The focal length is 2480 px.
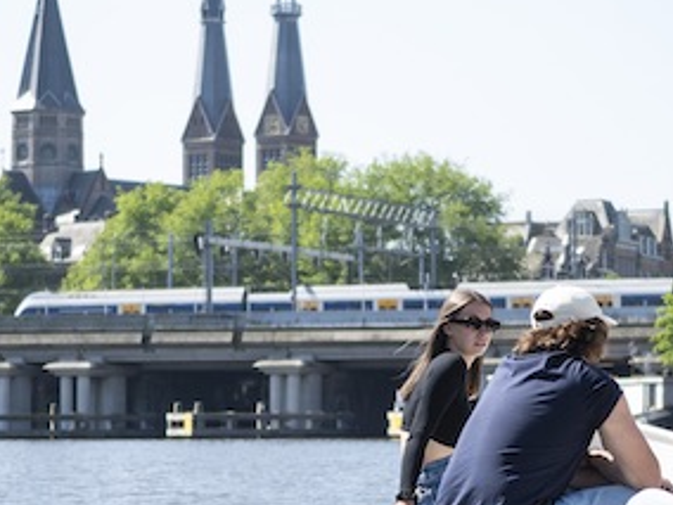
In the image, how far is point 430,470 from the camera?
13265 millimetres

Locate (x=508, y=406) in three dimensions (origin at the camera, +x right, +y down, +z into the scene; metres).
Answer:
(0.78, 0.70, 11.31)

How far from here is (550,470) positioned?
1138 centimetres

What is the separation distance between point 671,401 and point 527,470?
206ft

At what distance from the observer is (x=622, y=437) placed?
440 inches

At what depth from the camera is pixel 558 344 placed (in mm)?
11165

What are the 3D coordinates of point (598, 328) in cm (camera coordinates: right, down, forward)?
(119, 34, 1121)

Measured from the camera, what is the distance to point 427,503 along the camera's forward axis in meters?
13.4

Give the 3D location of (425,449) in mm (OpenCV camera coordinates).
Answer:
(468, 1036, 13042)

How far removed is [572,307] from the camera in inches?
439

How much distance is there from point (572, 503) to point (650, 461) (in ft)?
1.45

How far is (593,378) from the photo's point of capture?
11002 millimetres

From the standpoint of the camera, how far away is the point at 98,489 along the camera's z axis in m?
41.9

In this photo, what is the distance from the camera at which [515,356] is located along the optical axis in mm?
11403
